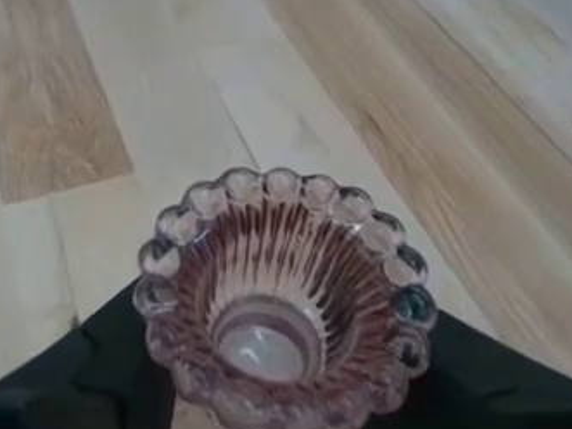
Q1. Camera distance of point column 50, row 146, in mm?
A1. 191 millimeters, roughly.

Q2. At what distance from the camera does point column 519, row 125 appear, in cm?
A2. It's 24.4 centimeters away.

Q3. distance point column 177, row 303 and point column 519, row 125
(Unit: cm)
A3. Roughly 20.9 centimeters in a straight line.

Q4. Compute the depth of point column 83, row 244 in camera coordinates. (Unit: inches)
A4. The depth is 6.8 inches.

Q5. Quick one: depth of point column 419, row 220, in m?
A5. Estimated at 0.205 meters.

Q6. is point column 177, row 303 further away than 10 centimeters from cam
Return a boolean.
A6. false

